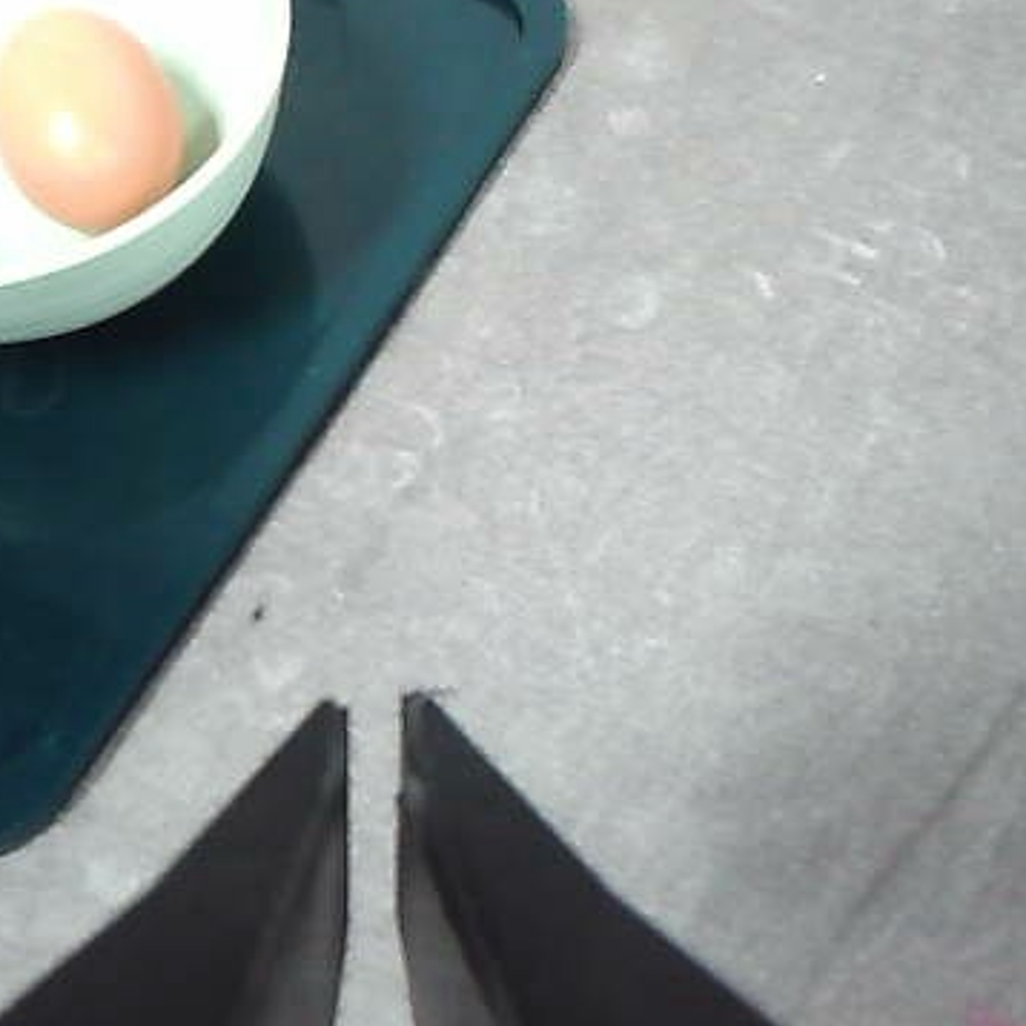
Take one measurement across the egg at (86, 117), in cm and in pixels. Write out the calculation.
Real size ≈ 4.5 cm
Endpoints: (18, 186), (152, 52)
Size in the image = √((152 - 18)² + (186 - 52)²) = 190 px
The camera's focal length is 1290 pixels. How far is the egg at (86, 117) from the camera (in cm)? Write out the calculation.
Depth = focal length · real size / size in the image = 1290 · 4.5 / 190 = 30.6 cm
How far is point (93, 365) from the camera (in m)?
0.30
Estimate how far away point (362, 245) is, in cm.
31.6
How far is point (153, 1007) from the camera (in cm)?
7.4
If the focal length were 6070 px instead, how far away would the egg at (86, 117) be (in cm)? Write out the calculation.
Depth = focal length · real size / size in the image = 6070 · 4.5 / 190 = 143.8 cm
